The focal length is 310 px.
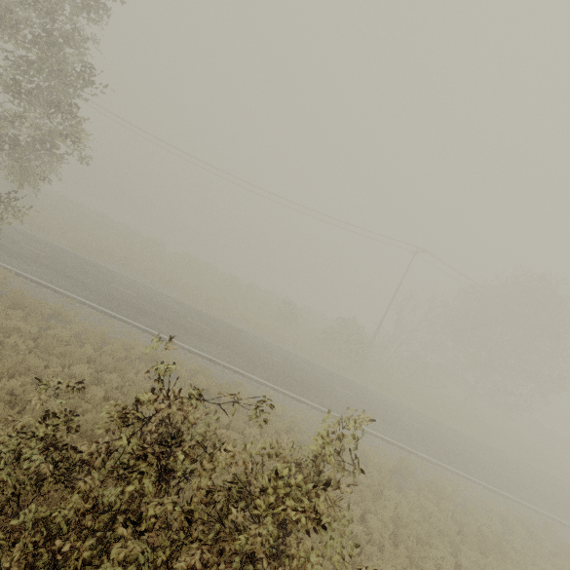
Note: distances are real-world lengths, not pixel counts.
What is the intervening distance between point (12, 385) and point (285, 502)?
30.3 feet

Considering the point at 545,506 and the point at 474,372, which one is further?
the point at 474,372

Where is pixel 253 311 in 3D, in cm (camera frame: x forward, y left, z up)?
(2985, 296, -258)

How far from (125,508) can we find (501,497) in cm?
1912

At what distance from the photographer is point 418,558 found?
927cm

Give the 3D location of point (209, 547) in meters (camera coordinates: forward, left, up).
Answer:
(4.03, 1.00, -3.46)

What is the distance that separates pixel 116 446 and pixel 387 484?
9922 mm

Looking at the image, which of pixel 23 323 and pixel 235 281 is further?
pixel 235 281

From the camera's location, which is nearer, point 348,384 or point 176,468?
point 176,468

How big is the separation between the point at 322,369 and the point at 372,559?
1377 centimetres

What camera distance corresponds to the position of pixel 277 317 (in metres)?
31.9

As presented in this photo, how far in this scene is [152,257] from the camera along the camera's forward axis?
31918 millimetres

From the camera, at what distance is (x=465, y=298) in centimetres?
3015

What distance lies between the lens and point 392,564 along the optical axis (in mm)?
8366

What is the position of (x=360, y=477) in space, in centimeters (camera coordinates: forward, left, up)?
(1154, -284, -729)

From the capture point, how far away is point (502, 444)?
24895 millimetres

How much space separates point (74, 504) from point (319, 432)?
12.8 ft

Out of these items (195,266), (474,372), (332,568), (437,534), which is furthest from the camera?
(195,266)

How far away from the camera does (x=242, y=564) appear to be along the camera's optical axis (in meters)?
4.22

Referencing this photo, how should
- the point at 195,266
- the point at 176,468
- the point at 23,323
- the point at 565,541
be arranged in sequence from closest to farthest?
1. the point at 176,468
2. the point at 23,323
3. the point at 565,541
4. the point at 195,266

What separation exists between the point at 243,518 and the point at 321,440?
4.94 feet
